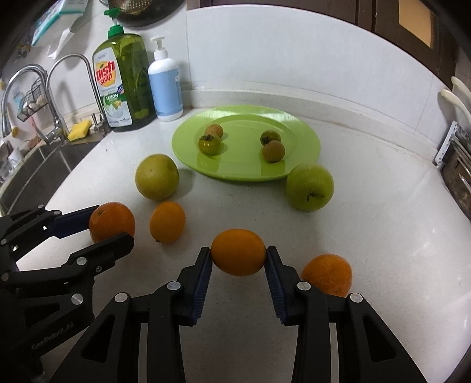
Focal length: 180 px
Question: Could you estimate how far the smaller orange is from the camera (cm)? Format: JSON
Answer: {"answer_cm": 10.5}

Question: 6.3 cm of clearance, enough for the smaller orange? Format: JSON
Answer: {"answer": true}

